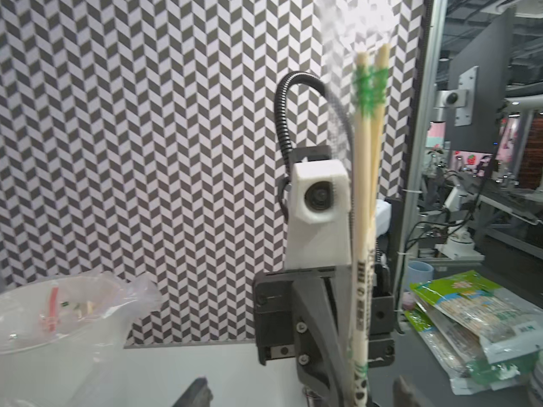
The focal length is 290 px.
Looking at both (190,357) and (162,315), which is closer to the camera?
(190,357)

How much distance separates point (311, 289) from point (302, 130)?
1.732ft

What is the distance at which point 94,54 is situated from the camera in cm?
59.4

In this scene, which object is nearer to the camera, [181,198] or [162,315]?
[181,198]

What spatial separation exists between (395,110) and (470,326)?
48.5 cm

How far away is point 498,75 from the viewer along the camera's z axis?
53.1cm

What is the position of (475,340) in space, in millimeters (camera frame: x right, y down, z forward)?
(452, 284, 593)

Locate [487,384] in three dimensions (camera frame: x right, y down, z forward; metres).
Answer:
(0.446, 0.350, 0.544)

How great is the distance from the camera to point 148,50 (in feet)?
1.973

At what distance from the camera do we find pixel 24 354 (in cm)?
33.6

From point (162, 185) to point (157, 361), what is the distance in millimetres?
370

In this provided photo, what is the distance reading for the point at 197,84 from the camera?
62.2 centimetres

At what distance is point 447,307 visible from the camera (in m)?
0.642

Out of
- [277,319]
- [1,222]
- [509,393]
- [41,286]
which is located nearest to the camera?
[277,319]

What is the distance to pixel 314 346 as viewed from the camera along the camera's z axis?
0.584 feet

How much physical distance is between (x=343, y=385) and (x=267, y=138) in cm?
57.7

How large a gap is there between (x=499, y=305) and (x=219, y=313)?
67.1 centimetres

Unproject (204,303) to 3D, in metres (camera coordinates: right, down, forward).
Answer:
(-0.169, 0.244, 0.725)

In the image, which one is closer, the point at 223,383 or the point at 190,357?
the point at 223,383

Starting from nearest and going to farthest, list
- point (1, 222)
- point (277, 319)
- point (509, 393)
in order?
point (277, 319)
point (509, 393)
point (1, 222)

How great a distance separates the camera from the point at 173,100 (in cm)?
62.4

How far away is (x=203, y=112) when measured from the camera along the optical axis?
0.635m
